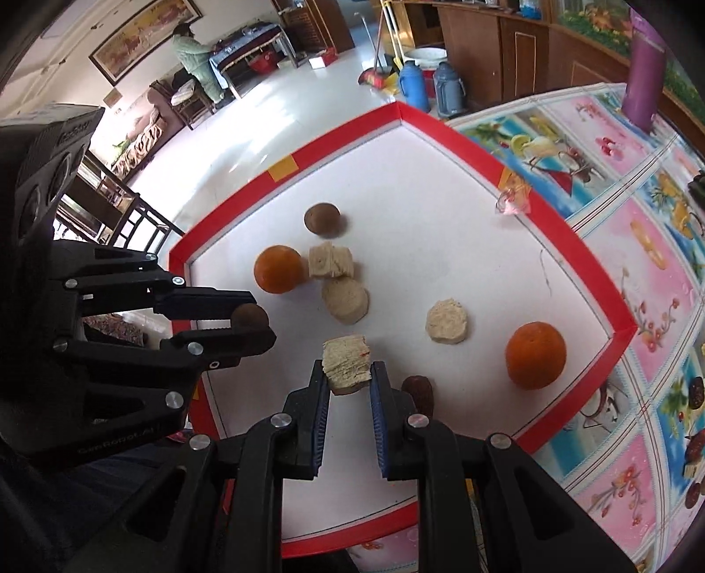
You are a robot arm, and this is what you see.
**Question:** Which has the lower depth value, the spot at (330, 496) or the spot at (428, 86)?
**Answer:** the spot at (330, 496)

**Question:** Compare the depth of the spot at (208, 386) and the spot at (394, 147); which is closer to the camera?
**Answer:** the spot at (208, 386)

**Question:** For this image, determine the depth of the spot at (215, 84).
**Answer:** ~2235 mm

